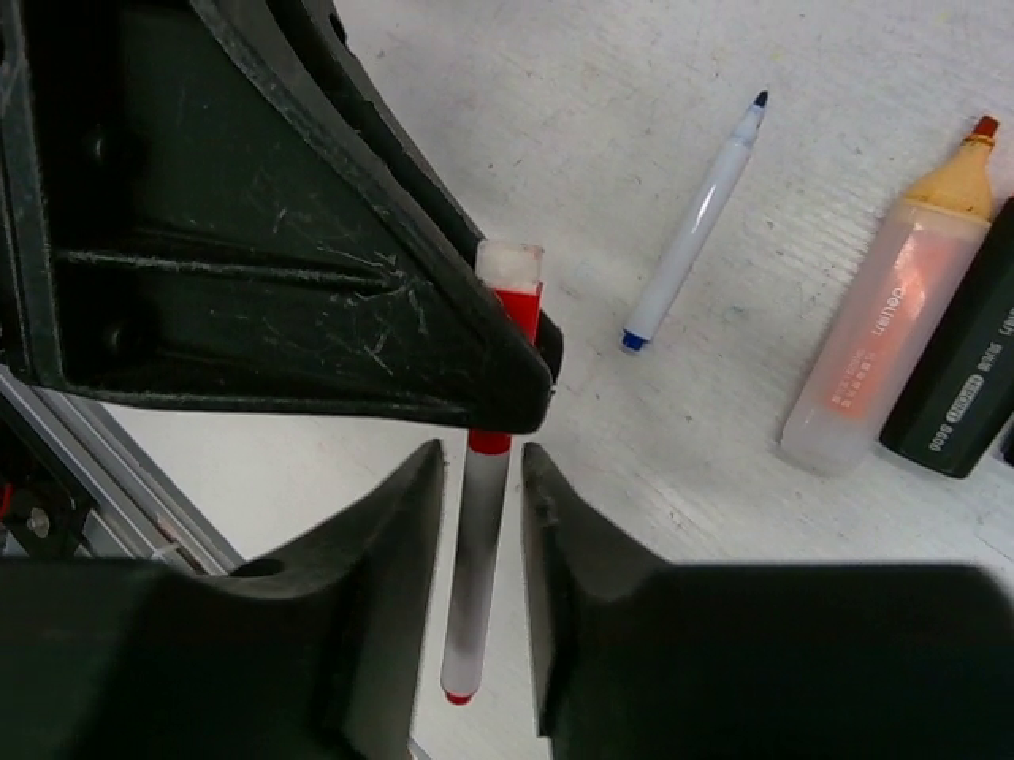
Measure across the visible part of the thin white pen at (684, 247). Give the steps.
True size ≈ 8.9 cm
Edges: (629, 350), (768, 94)
Apparent size = √((768 − 629)² + (350 − 94)²) = 291 px
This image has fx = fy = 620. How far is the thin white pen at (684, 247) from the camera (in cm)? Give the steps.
Depth = focal length × true size / apparent size = 620 × 8.9 / 291 = 19.0 cm
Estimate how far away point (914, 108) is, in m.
0.174
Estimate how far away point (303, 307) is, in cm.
10.5
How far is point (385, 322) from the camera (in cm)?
10.5
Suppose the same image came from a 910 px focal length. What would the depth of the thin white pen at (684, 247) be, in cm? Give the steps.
Depth = focal length × true size / apparent size = 910 × 8.9 / 291 = 27.8 cm
